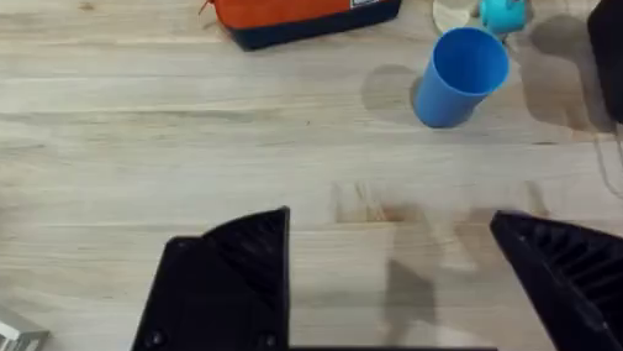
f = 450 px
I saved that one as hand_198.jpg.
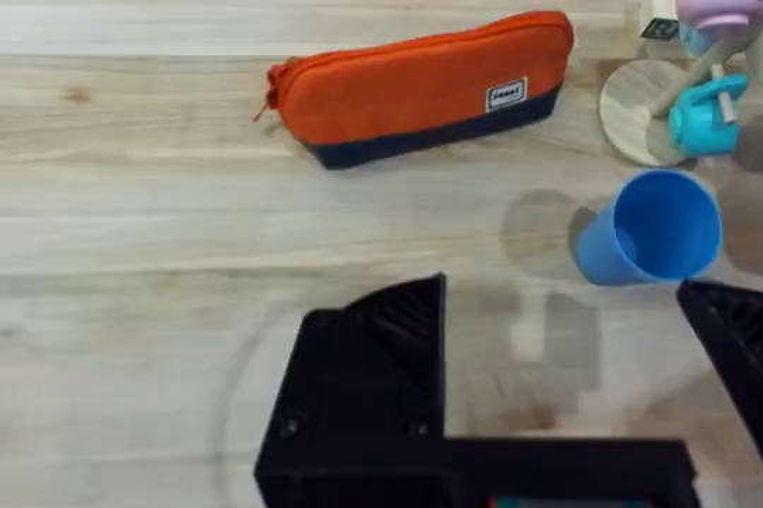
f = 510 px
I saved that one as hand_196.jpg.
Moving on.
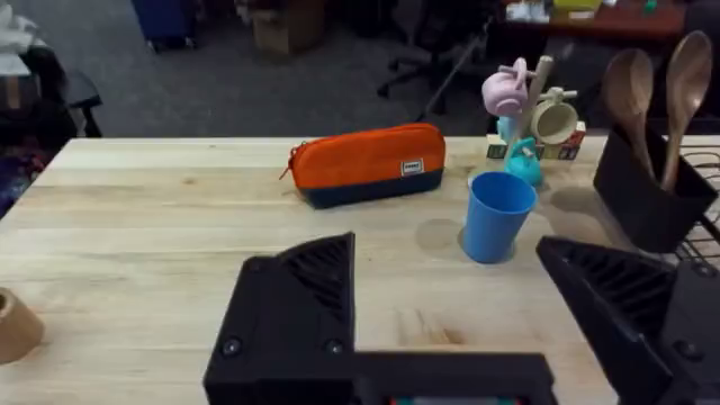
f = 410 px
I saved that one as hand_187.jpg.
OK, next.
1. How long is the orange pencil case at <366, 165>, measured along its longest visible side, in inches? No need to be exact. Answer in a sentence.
The overall length of the orange pencil case at <366, 165> works out to 9 inches.
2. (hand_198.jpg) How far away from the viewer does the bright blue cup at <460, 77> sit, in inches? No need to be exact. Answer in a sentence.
The camera sees the bright blue cup at <460, 77> at a depth of 20 inches.
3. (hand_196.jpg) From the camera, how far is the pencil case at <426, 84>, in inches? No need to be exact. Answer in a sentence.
The distance from the camera to the pencil case at <426, 84> comes out to 15 inches.
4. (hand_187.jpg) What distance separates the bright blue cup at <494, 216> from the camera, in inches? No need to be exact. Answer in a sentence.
The camera sees the bright blue cup at <494, 216> at a depth of 18 inches.
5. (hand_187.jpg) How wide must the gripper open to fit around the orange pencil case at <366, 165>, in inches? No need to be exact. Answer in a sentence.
The width of the orange pencil case at <366, 165> is 4 inches.
